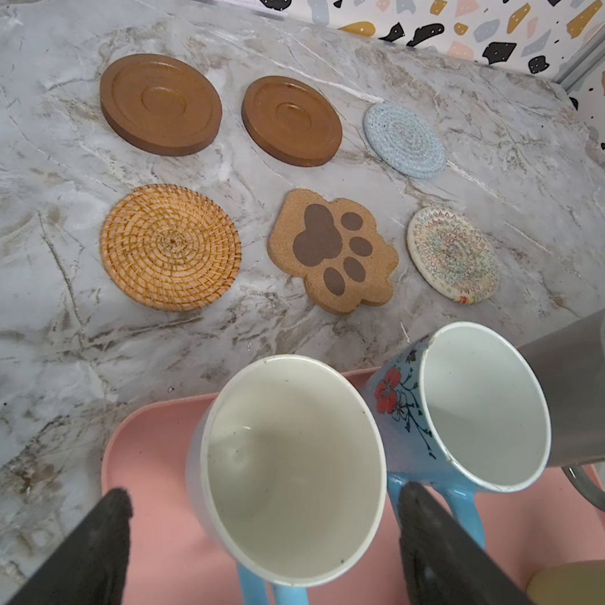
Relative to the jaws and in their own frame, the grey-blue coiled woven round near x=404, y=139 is 0.164 m to the right, 0.028 m up and 0.408 m forward.
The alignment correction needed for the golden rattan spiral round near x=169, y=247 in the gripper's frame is 0.072 m to the left and 0.021 m down.
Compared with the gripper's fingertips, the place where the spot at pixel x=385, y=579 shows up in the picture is lower.
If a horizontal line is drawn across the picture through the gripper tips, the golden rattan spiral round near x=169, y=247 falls above it.
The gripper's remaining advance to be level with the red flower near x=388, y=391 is 0.104 m.
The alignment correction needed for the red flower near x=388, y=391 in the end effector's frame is 0.069 m to the right and 0.057 m down.
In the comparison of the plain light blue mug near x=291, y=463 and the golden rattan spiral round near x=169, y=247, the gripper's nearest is the plain light blue mug.
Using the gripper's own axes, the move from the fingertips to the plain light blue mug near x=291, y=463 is 0.017 m to the right, 0.107 m down and 0.101 m forward.
